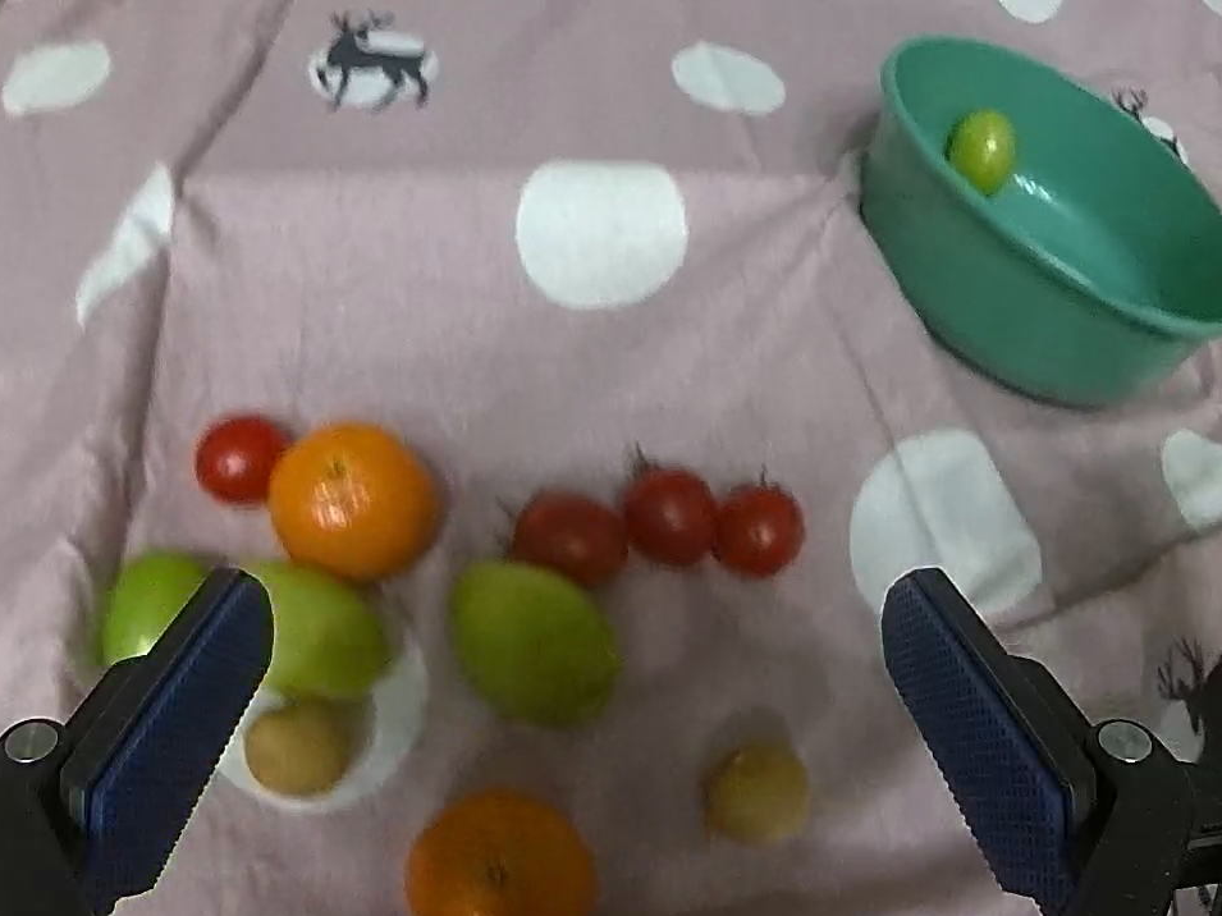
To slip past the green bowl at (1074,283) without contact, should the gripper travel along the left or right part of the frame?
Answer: left
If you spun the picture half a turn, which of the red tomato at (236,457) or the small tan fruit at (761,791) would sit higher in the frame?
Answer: the small tan fruit
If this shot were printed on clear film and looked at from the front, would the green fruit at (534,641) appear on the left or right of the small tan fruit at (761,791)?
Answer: left
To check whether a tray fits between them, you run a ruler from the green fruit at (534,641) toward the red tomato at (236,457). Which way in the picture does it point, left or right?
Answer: left
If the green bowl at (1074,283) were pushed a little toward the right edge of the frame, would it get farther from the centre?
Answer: yes
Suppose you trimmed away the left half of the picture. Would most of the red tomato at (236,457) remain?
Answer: no
